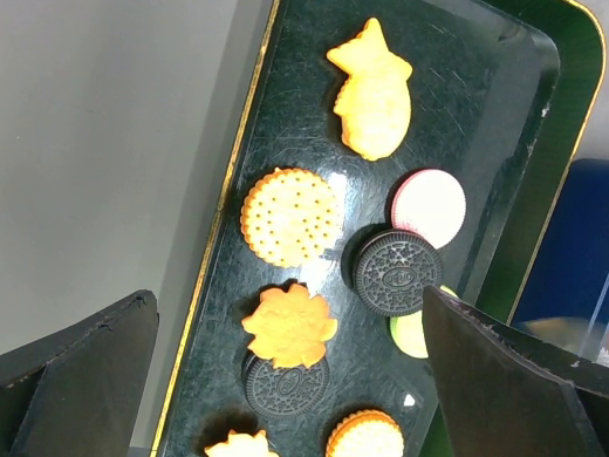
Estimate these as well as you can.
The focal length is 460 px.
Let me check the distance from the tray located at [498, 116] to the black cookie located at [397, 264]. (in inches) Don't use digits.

Four inches.

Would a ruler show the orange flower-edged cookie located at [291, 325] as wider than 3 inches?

No.

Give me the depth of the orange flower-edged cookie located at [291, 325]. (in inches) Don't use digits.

Nine inches.

